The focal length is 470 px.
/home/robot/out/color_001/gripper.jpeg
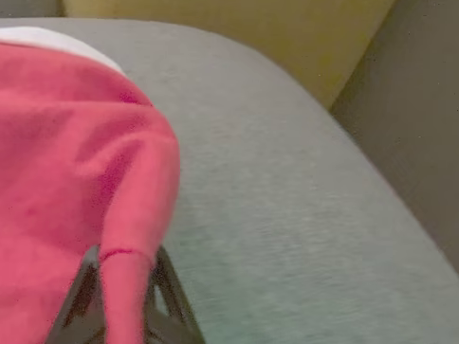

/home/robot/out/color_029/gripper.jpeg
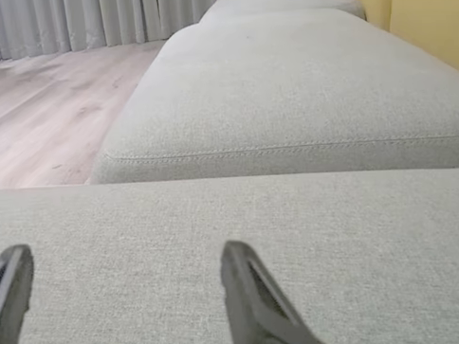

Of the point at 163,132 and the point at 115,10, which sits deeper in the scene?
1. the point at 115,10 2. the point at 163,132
1

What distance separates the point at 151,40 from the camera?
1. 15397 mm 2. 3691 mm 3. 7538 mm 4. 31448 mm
2

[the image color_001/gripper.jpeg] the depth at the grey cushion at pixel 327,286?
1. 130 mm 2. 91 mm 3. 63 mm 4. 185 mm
4

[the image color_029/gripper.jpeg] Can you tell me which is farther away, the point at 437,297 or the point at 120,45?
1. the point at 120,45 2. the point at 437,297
1

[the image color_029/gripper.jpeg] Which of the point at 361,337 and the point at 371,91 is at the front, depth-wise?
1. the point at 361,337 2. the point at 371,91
1

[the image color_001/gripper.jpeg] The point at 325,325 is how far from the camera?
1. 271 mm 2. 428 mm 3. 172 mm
3

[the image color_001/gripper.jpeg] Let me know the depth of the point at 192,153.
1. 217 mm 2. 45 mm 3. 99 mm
1

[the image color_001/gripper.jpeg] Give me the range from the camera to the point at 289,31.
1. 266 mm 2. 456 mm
2

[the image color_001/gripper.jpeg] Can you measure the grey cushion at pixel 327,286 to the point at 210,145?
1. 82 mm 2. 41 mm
1

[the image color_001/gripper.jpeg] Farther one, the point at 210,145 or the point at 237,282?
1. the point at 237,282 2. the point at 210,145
2

